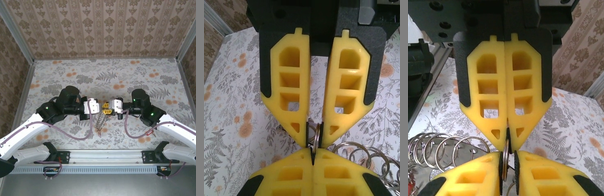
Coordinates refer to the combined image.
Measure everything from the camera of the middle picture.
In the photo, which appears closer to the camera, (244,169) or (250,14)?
(250,14)

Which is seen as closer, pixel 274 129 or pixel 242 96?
pixel 274 129

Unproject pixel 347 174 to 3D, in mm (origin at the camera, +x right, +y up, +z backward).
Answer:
(20, -33, -68)

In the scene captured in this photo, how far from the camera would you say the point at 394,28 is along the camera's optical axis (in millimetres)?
102

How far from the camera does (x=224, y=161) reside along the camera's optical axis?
436 mm

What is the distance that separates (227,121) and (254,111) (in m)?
0.100

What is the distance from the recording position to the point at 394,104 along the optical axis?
32.7cm

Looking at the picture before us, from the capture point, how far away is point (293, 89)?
0.281ft

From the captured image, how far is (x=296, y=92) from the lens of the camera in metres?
0.086

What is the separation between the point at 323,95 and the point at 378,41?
0.331 meters

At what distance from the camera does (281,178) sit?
69 millimetres

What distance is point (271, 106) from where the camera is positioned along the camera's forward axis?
8.8cm

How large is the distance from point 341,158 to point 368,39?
0.061m

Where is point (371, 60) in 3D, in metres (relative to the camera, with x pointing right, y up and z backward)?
(0.036, 0.019, -0.080)

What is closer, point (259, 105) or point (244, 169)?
point (244, 169)

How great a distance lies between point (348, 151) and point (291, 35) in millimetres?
297

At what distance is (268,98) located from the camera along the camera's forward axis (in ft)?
0.286
